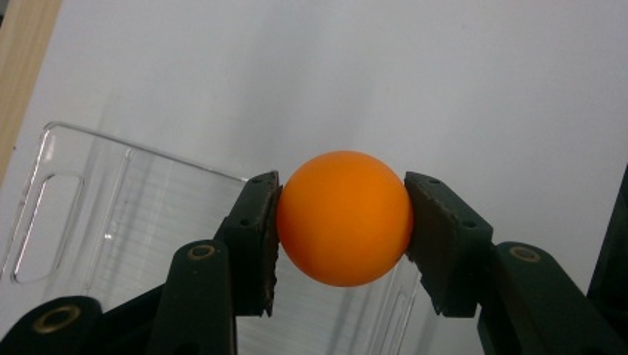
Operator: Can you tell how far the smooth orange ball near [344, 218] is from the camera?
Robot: Approximately 7.8 centimetres
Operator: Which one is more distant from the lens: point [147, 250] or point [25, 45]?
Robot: Point [25, 45]
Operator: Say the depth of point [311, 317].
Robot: Approximately 24.7 centimetres
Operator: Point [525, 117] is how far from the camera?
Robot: Approximately 23.0 centimetres
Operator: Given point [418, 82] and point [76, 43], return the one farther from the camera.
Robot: Point [76, 43]
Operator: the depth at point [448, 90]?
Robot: Approximately 24.1 centimetres
